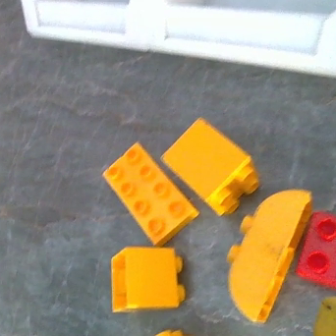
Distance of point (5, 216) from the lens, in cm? 29 cm.
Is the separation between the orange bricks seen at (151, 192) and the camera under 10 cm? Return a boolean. False
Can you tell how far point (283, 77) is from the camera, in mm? 246 mm.
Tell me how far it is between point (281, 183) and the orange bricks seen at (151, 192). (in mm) 75 mm.
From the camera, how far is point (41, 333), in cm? 24 cm.
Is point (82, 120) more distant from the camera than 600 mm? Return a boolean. False
